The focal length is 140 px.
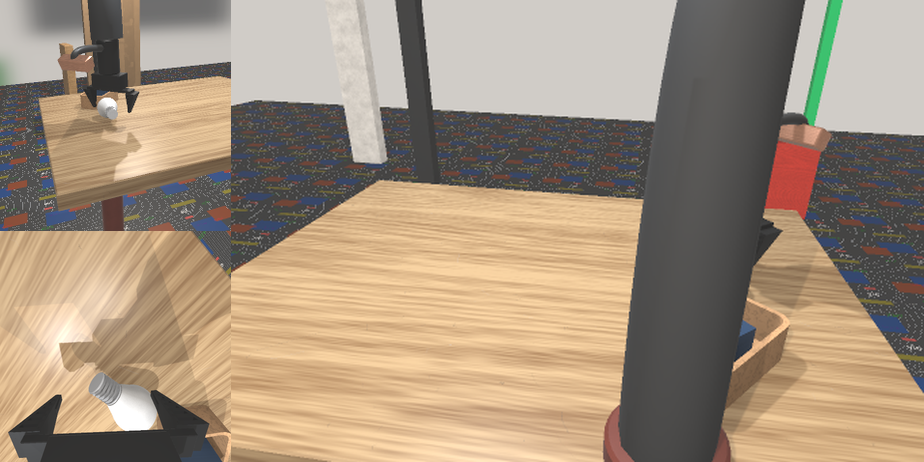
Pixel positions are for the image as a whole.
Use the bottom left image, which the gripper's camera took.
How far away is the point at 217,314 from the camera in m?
0.162

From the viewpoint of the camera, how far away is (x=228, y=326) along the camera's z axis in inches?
6.70

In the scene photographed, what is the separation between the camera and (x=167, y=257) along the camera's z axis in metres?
0.133

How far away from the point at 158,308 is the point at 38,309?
0.399 ft

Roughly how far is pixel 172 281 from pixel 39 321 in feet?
0.450

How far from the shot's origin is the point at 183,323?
0.533 feet

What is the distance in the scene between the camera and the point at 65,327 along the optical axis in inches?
5.85

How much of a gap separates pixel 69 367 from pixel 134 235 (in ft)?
0.479

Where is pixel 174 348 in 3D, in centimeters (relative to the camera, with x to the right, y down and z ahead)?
(6.7, 0.2, 17.5)

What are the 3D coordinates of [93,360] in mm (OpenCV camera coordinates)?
(-27, 16, 169)

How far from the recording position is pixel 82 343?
0.158 m

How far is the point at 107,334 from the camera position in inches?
6.20

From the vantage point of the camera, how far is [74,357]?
0.541 feet
